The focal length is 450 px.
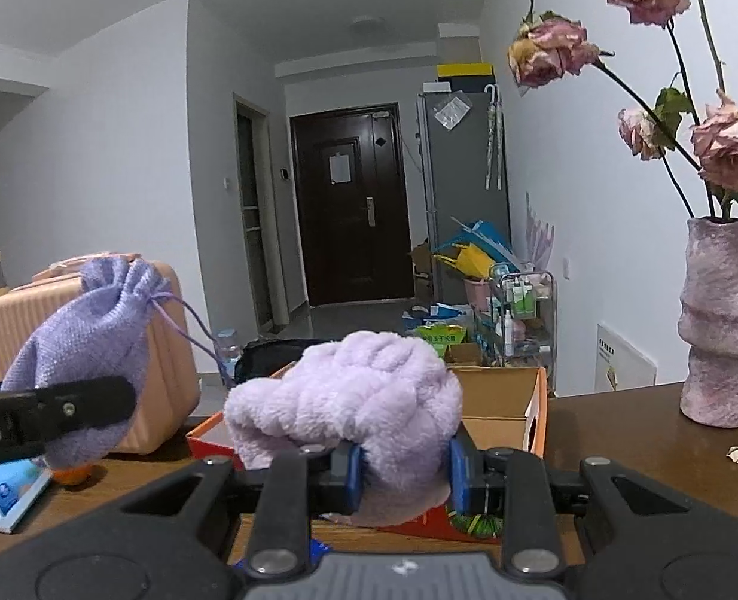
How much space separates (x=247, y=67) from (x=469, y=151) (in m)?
2.21

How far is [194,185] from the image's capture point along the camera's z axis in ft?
8.68

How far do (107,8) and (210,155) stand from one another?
1437mm

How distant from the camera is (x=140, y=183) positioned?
2.63 m

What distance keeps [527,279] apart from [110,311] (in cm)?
190.7

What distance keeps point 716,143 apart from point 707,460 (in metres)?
0.32

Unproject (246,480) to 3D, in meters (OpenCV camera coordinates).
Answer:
(-0.028, 0.040, 0.092)

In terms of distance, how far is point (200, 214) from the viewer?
275.2cm

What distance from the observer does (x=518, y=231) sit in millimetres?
2641

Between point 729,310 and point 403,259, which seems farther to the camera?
point 403,259

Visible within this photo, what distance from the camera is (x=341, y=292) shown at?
196.16 inches

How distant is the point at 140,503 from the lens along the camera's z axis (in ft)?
0.24

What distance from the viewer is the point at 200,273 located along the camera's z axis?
2.73m

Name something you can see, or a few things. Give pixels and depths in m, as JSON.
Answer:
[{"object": "brown table", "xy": [645, 450], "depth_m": 0.388}, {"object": "fluffy lilac towel", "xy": [357, 390], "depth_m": 0.122}, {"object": "open box", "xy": [516, 402], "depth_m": 0.505}, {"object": "pouch", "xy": [88, 337], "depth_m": 0.162}]

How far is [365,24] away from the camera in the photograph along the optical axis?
3.48 metres

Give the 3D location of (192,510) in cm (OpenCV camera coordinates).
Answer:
(-3.3, 3.7, 7.0)

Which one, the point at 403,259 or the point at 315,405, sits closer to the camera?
the point at 315,405

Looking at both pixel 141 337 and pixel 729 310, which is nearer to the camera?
pixel 141 337
